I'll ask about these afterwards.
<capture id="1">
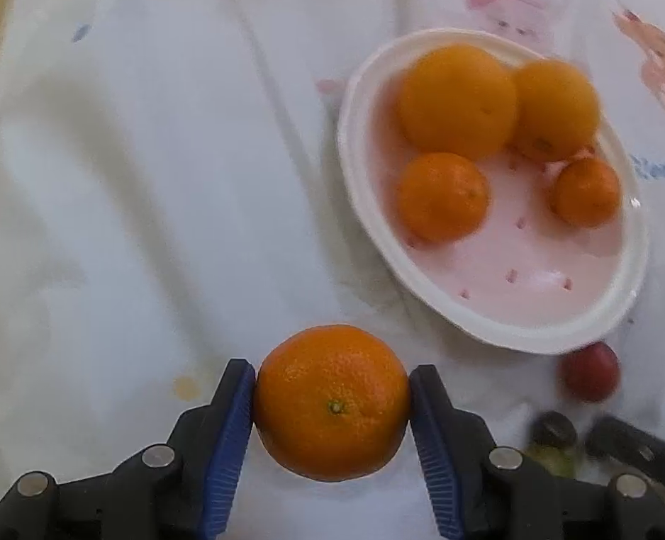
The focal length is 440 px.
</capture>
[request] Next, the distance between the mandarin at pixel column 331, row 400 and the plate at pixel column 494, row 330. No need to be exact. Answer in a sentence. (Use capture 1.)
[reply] The distance from the mandarin at pixel column 331, row 400 to the plate at pixel column 494, row 330 is 5 in.
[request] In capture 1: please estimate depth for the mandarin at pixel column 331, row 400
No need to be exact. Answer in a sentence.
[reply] Along the camera's viewing axis, the mandarin at pixel column 331, row 400 is 4 in out.
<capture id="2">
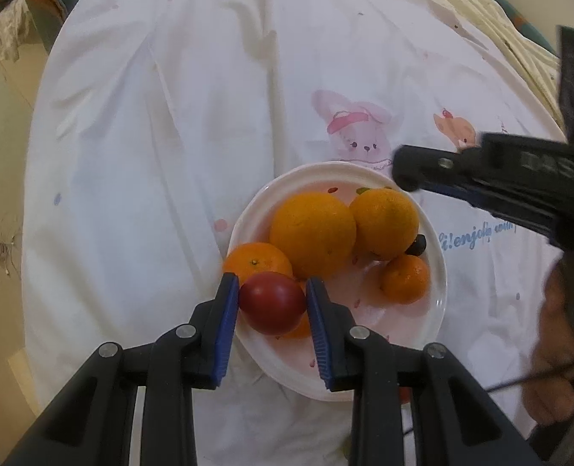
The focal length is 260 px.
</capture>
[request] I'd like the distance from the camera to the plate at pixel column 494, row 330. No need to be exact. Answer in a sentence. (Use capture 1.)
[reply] The z-distance from the camera to the plate at pixel column 494, row 330 is 7 in.
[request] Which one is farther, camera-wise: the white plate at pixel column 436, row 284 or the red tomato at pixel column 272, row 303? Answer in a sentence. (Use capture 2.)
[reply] From the camera's viewpoint, the farther of the white plate at pixel column 436, row 284 and the red tomato at pixel column 272, row 303 is the white plate.
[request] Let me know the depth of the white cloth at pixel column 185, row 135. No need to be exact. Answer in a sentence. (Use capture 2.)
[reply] The z-distance from the camera to the white cloth at pixel column 185, row 135 is 8 in.
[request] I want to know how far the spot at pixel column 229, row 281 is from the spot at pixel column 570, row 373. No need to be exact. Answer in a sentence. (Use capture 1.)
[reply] Measured in 3D, the distance from the spot at pixel column 229, row 281 to the spot at pixel column 570, row 373 is 7 in.
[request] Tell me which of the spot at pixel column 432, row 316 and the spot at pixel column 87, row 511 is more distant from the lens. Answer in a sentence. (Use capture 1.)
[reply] Between the spot at pixel column 432, row 316 and the spot at pixel column 87, row 511, the one lying at greater depth is the spot at pixel column 432, row 316.
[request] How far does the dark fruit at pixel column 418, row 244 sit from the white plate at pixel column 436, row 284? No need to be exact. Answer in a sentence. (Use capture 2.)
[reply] As the crow flies, the white plate at pixel column 436, row 284 to the dark fruit at pixel column 418, row 244 is 2 in.
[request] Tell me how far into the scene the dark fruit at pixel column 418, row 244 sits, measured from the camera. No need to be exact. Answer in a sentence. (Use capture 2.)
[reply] The range from the camera to the dark fruit at pixel column 418, row 244 is 8 in.
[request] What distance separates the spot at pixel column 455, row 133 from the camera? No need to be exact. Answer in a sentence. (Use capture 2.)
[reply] The spot at pixel column 455, row 133 appears at a camera distance of 11 in.
